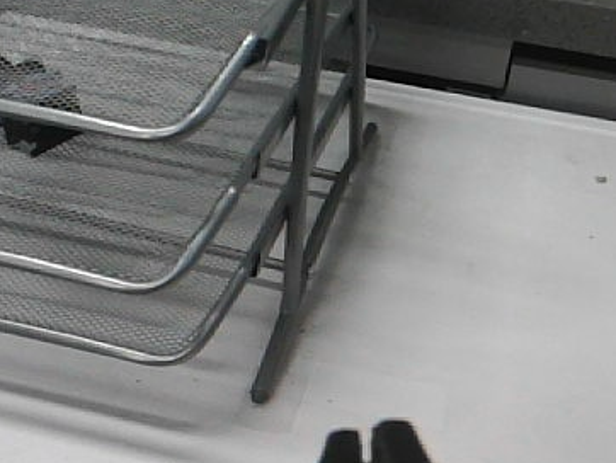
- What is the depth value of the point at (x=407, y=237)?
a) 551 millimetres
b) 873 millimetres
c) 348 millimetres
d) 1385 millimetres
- a
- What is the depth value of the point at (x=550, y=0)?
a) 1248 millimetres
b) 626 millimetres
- b
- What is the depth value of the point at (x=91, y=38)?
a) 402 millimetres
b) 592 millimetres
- a
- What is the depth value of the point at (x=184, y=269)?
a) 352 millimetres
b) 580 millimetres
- a
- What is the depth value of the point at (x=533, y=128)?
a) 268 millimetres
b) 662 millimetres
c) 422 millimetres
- b
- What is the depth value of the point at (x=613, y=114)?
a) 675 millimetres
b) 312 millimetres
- a
